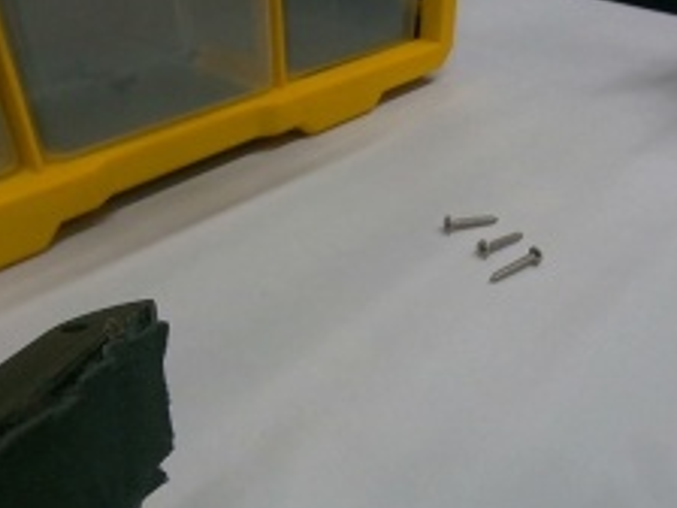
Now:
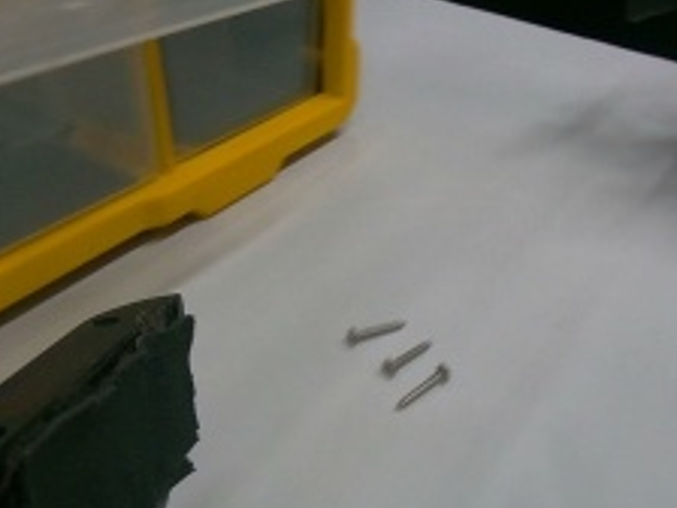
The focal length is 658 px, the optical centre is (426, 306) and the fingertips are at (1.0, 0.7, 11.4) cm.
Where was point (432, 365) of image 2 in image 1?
[525, 248]
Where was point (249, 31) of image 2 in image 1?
out of view
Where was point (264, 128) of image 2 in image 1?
[367, 61]
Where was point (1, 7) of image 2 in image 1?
out of view
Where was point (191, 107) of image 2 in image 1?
[301, 37]
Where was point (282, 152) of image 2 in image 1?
[382, 87]
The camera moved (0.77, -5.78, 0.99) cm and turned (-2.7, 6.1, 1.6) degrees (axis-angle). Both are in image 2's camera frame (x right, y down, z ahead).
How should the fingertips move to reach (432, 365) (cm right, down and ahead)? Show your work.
Match in image 1: (525, 248)
Lens distortion: small
With the camera's turn undone = (525, 248) rotated by (2.7, -6.1, -1.6) degrees = (452, 216)
Disparity in y = 216 - 365 = -149 px
Pixels from centre = 216 - 306 = -90 px
Depth = (focal length * move down - pixels from centre * move ahead) / disparity = (658 * (-5.78) - (-90) * 0.99) / (-149) = (-3803.24 - (-89.1)) / (-149) = -3714.14 / (-149) = 24.9 cm
Right of the camera = (x - centre x) * depth / focal length = (432 - 426) * 24.9 / 658 = 0.2 cm
Down from the camera = (y - centre y) * depth / focal length = (365 - 306) * 24.9 / 658 = 2.2 cm
Offset = (right, down, depth) - fingertips = (0.2, 2.2, 24.9) - (1.0, 0.7, 11.4) = (-0.8, 1.5, 13.5) cm
Between the fingers? no
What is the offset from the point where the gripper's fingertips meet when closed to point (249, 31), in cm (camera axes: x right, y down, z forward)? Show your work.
Match in image 1: out of view, so can't triangulate
Depth: about 30.3 cm
Right of the camera = (x - centre x) * depth / focal length = (249 - 426) * 30.3 / 658 = -8.2 cm
Down from the camera = (y - centre y) * depth / focal length = (31 - 306) * 30.3 / 658 = -12.7 cm
Offset = (right, down, depth) - fingertips = (-8.2, -12.7, 30.3) - (1.0, 0.7, 11.4) = (-9.2, -13.4, 18.9) cm
Between the fingers? no
